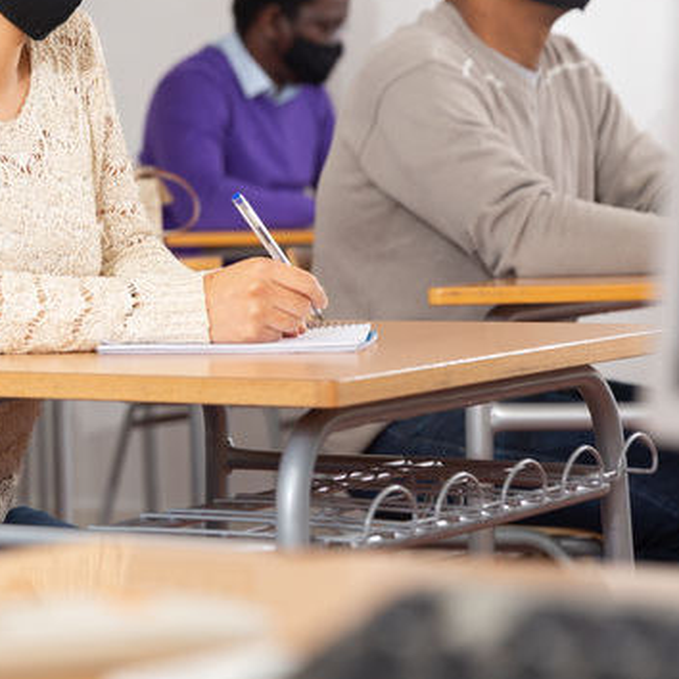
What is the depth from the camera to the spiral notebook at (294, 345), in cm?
217.4
